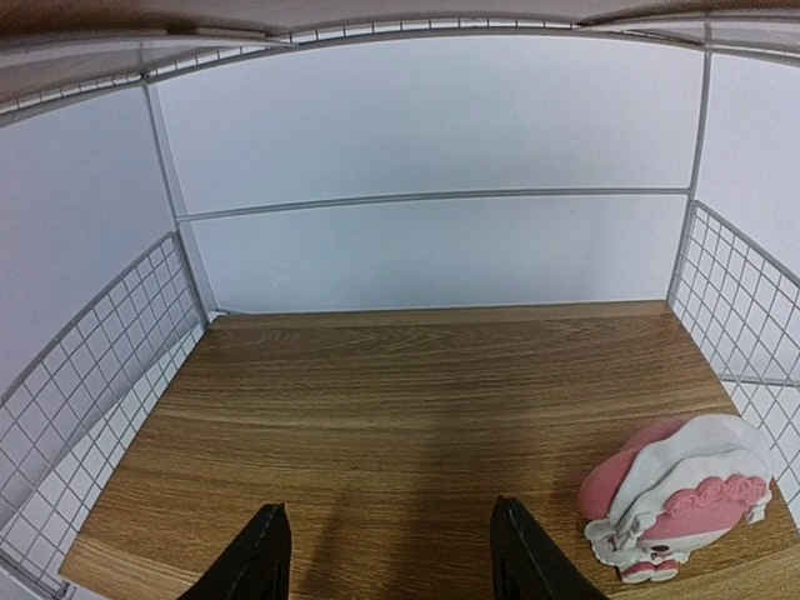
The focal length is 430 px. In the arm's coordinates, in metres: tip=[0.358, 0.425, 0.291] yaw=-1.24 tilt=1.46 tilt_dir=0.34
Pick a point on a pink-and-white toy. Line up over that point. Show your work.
Pink-and-white toy: at (684, 480)
Spot straight below the gripper: (404, 582)
Error right in the image ≈ 0.070 m
Error up in the image ≈ -0.008 m (as if seen from straight overhead; perspective puts the point's pixel above the landing spot)
Image right, in the arm's axes = (cos(yaw), sin(yaw)) = (cos(-1.24), sin(-1.24)) = (0.325, -0.946)
Image up, in the arm's axes = (-sin(yaw), cos(yaw)) = (0.946, 0.325)
Move = error right * image right + error up * image up = 0.070 * (0.325, -0.946) + (-0.008) * (0.946, 0.325) = (0.015, -0.069) m
Target = tip + move = (0.358, 0.425) + (0.015, -0.069) = (0.373, 0.356) m
Distance to move = sqrt(0.015^2 + (-0.069)^2) = 0.071 m
Already lined up (within 0.02 m)? 0.071 >= 0.02, so no
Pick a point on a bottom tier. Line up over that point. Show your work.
Bottom tier: at (388, 424)
Spot straight below the gripper: (404, 582)
Error right in the image ≈ -0.005 m
Error up in the image ≈ 0.072 m
Image right, in the arm's axes = (cos(yaw), sin(yaw)) = (cos(-1.24), sin(-1.24)) = (0.325, -0.946)
Image up, in the arm's axes = (-sin(yaw), cos(yaw)) = (0.946, 0.325)
Move = error right * image right + error up * image up = -0.005 * (0.325, -0.946) + 0.072 * (0.946, 0.325) = (0.066, 0.028) m
Target = tip + move = (0.358, 0.425) + (0.066, 0.028) = (0.424, 0.453) m
Distance to move = sqrt(0.066^2 + 0.028^2) = 0.072 m
Already lined up (within 0.02 m)? 0.072 >= 0.02, so no
